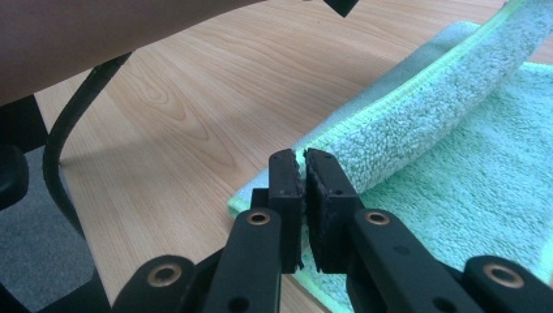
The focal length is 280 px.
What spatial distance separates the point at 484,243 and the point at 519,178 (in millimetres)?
52

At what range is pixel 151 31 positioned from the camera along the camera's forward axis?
0.167m

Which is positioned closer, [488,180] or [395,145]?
[395,145]

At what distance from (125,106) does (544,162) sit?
326mm

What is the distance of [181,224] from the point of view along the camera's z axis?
0.558ft

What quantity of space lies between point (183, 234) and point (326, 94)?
157mm

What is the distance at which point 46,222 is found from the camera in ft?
3.387

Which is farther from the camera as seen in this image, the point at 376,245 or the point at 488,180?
the point at 488,180

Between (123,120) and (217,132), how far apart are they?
0.323ft

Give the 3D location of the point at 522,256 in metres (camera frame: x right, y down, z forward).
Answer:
(0.115, 0.046, 0.131)

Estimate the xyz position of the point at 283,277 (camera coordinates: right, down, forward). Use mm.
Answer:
(4, 55, 129)

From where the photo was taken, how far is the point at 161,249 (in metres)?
0.160

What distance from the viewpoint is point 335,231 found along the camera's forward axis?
3.03 inches

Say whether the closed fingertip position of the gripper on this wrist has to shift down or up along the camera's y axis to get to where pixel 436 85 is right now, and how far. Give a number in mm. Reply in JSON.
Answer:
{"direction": "up", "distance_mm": 48}

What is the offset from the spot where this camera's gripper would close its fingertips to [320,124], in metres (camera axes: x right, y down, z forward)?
(0.025, -0.033, 0.102)

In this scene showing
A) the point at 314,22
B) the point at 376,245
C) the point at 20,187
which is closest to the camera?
the point at 376,245

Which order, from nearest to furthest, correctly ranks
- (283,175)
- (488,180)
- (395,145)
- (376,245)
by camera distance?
(376,245) < (283,175) < (395,145) < (488,180)

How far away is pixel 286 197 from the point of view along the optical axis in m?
0.077

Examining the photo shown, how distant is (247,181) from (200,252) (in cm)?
5.2

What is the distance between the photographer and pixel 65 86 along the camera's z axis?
32.4 cm

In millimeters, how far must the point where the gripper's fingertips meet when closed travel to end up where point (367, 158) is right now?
38

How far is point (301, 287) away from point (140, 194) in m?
0.128

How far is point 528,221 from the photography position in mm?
142

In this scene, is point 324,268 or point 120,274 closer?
point 324,268

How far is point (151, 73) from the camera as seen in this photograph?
315 mm

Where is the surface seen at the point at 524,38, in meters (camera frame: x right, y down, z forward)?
(0.164, -0.078, 0.185)

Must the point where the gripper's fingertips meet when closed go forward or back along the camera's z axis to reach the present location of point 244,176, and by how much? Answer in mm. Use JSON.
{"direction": "forward", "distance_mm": 77}
